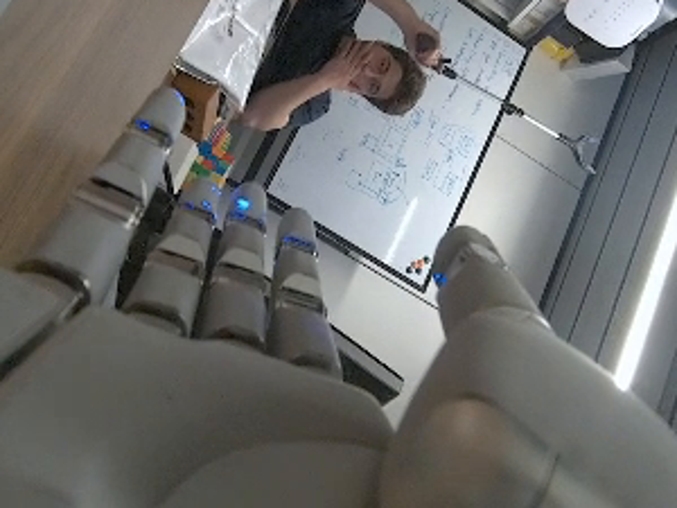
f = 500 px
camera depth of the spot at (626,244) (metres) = 2.09
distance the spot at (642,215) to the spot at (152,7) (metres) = 2.19
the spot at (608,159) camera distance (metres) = 2.44
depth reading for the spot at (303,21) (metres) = 1.36
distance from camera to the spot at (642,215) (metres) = 2.07
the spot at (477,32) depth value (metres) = 2.17
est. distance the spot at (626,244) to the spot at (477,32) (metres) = 1.05
